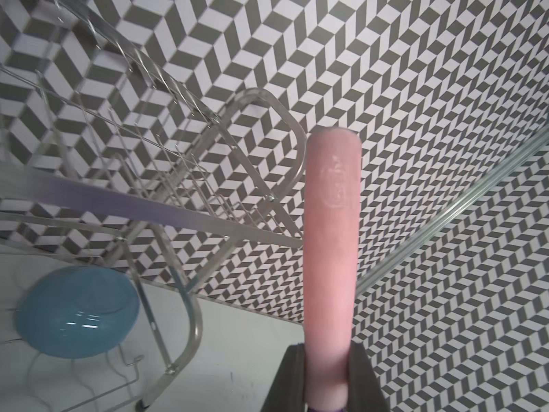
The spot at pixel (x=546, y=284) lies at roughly 43.9 centimetres from the camera.
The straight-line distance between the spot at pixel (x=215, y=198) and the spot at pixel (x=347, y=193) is 41.2 centimetres.
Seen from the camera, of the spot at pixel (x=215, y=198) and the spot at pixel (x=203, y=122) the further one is the spot at pixel (x=215, y=198).
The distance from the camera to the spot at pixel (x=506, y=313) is 46.7 centimetres.
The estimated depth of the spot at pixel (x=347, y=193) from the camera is 6.8 centimetres.
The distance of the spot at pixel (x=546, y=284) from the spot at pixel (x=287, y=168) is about 65.0 centimetres.
